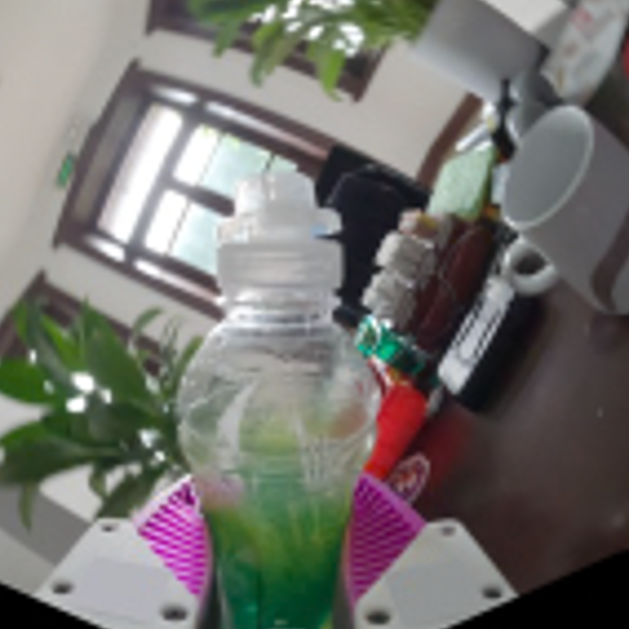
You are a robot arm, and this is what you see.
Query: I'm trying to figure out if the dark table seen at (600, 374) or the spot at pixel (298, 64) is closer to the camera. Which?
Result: The dark table seen at (600, 374).
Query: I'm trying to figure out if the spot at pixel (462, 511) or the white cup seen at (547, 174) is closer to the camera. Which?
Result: The white cup seen at (547, 174).
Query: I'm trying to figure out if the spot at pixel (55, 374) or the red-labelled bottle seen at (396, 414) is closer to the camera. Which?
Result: The red-labelled bottle seen at (396, 414).
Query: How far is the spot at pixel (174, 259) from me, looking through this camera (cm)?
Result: Approximately 360.8 centimeters.
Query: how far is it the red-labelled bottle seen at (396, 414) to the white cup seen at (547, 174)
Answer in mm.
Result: Approximately 249 millimeters.
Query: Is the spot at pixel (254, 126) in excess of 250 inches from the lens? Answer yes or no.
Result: No.
